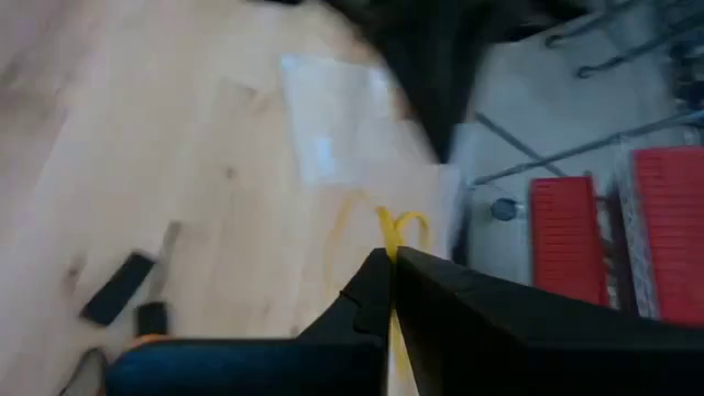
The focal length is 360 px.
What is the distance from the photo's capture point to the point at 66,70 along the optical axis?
0.916ft

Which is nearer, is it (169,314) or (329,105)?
(169,314)

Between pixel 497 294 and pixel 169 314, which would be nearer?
pixel 497 294

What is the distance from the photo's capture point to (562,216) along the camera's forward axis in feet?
4.173

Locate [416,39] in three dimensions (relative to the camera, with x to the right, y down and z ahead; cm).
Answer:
(2.8, -7.4, 16.3)

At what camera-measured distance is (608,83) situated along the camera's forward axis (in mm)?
3586

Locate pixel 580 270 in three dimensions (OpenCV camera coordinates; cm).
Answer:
(75.3, 23.2, 118.1)

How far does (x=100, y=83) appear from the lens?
291mm

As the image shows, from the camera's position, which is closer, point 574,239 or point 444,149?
point 444,149

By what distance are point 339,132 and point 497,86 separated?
2.141 metres

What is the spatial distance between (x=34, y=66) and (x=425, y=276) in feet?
1.120

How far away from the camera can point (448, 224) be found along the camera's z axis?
520 millimetres

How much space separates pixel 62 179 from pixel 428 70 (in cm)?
27.4

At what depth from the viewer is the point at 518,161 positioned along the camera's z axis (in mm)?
2174

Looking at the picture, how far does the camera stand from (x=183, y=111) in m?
0.327

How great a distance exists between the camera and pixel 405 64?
0.572 feet

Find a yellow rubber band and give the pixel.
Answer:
(387,229)

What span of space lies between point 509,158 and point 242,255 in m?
2.081
